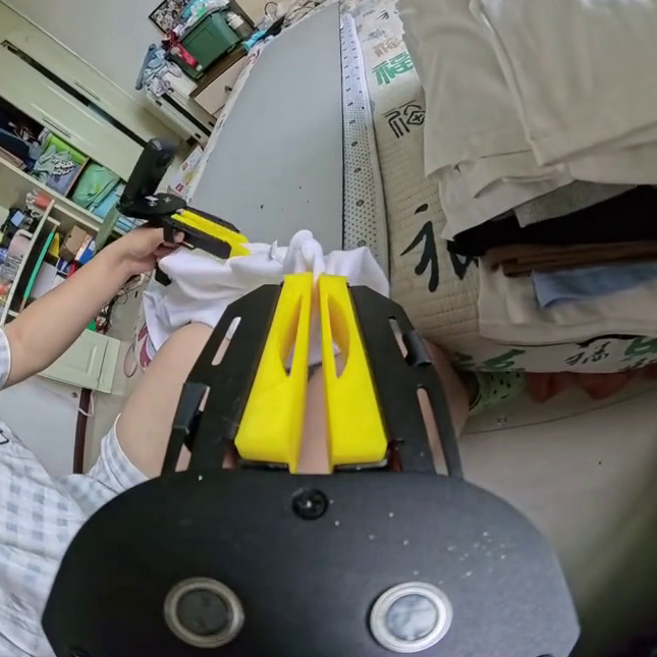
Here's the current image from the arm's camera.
(1) Which sits further from the lens, the point at x=76, y=352 or the point at x=385, y=68?
1: the point at x=76, y=352
2: the point at x=385, y=68
Solution: 1
(2) Depth estimate for the point at x=119, y=357, please.
1: 98.5 centimetres
2: 460.5 centimetres
3: 213.0 centimetres
4: 995.6 centimetres
Solution: 3
(3) From the camera, how far is the point at x=373, y=187?
1: 201.4 centimetres
2: 39.2 centimetres
3: 67.7 centimetres
4: 116.8 centimetres
Solution: 2
(4) I wonder if the point at x=260, y=363 is further away from the camera than the point at x=185, y=148.
1: No
2: Yes
Solution: 1
